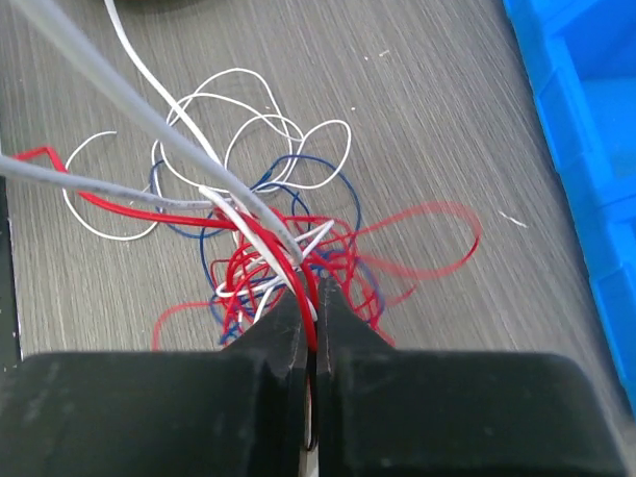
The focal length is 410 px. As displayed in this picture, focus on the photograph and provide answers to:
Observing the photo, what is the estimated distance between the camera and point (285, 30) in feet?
1.227

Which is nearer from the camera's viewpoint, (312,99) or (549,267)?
(549,267)

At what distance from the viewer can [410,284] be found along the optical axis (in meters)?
0.300

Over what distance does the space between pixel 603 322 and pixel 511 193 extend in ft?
0.373

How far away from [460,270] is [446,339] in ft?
0.172

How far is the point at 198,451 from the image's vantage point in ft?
0.098

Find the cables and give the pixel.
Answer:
(260, 254)

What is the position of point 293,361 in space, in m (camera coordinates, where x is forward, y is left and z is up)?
(0.073, 0.004, -0.022)

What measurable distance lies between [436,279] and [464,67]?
20.0cm

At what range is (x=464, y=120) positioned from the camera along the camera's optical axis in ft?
1.131

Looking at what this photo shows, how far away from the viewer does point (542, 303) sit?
0.296 m

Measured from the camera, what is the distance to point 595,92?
13.82 inches

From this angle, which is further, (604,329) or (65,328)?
(65,328)

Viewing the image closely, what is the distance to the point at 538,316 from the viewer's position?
29.3 centimetres

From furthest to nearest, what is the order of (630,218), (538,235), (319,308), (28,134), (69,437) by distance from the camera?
(28,134)
(538,235)
(630,218)
(319,308)
(69,437)

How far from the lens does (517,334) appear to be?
0.946 ft

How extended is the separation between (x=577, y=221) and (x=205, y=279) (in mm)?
272

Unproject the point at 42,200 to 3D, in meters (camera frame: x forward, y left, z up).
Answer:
(0.318, 0.216, 0.030)
